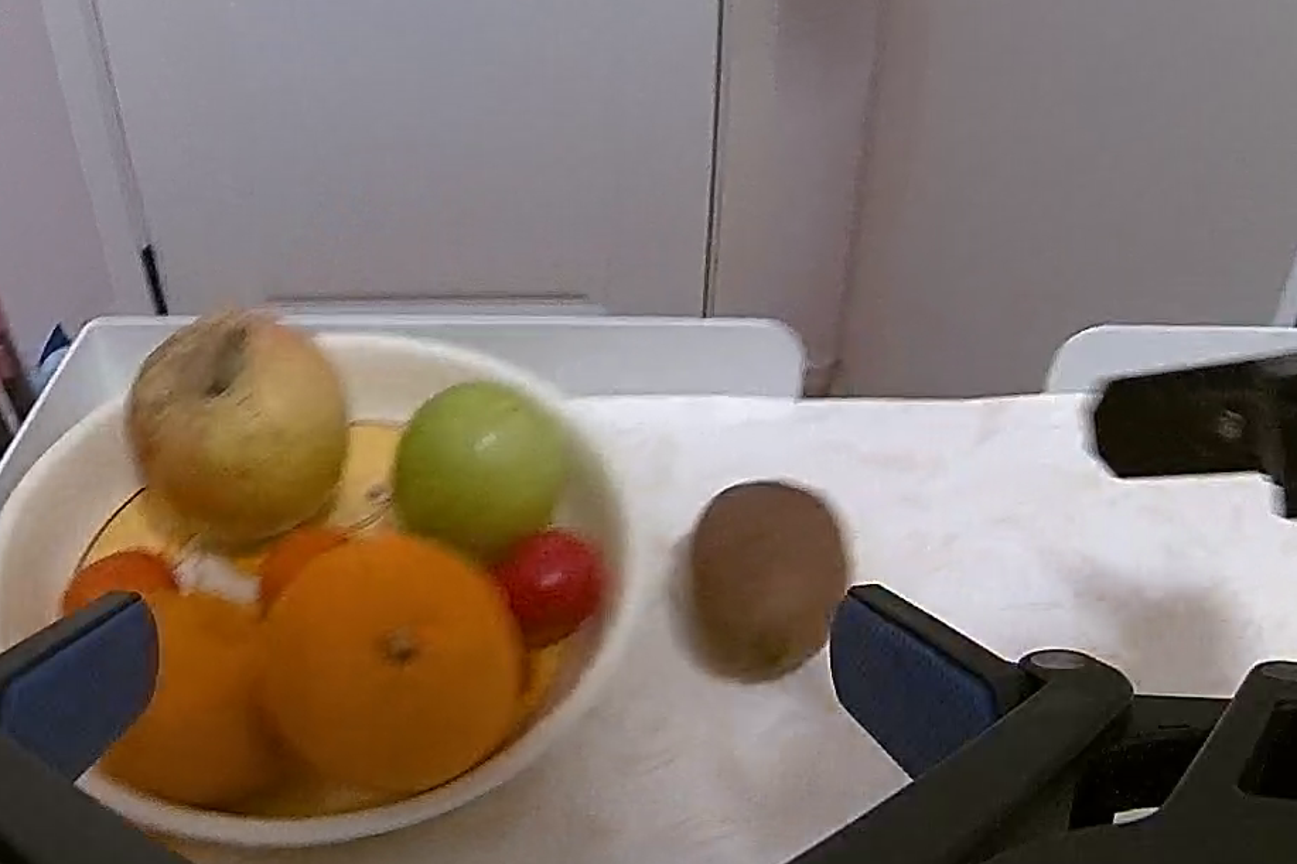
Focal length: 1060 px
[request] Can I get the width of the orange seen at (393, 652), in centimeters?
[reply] 6.1 cm
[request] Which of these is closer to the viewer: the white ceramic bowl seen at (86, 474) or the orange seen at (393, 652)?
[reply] the orange
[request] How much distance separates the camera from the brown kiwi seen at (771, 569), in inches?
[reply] 11.6 in
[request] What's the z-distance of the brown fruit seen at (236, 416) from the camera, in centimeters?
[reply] 30.8 cm
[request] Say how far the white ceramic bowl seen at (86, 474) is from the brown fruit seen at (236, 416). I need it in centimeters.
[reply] 7.5 cm
